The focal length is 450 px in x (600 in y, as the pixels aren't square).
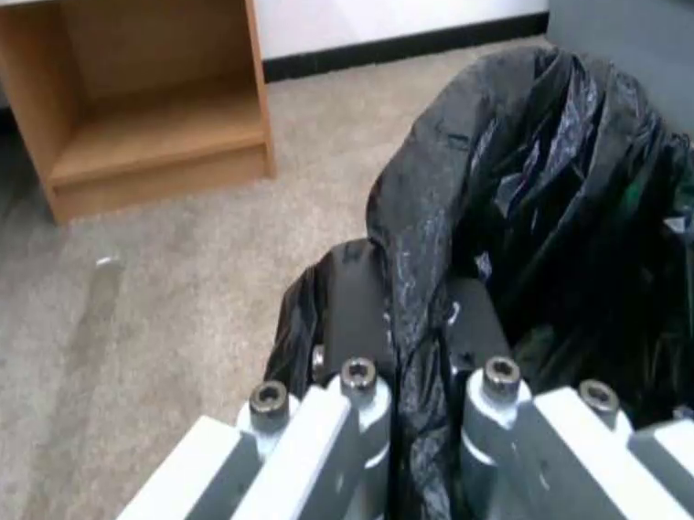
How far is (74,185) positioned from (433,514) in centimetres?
89.2

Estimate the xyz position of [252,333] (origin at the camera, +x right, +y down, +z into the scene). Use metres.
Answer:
(-0.130, 0.076, 0.618)

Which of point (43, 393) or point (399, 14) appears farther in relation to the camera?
point (399, 14)

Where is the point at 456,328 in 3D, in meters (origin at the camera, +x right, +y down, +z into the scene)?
(0.025, 0.012, 0.102)

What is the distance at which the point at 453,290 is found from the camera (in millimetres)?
115

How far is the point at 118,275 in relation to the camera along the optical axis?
716 mm

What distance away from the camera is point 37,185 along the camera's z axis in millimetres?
919

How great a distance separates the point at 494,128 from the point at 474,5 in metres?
1.242

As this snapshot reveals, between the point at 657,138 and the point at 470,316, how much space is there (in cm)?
11.0

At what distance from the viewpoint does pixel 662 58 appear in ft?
2.922

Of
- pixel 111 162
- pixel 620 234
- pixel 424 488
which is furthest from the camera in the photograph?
pixel 111 162

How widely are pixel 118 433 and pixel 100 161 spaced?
17.61 inches

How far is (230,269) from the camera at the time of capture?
710mm

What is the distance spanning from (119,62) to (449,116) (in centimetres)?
107.7

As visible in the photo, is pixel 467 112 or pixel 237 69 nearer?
pixel 467 112

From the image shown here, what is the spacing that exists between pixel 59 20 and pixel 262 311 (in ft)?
2.280

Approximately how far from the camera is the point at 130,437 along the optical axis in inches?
20.53

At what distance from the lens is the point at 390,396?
0.091m

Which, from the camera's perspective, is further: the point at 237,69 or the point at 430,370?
the point at 237,69

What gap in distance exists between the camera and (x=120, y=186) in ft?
2.723

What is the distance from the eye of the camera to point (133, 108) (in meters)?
0.964

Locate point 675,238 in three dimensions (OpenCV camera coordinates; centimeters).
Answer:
(12.0, -0.6, 15.9)

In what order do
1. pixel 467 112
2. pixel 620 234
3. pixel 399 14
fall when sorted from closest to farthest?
1. pixel 467 112
2. pixel 620 234
3. pixel 399 14
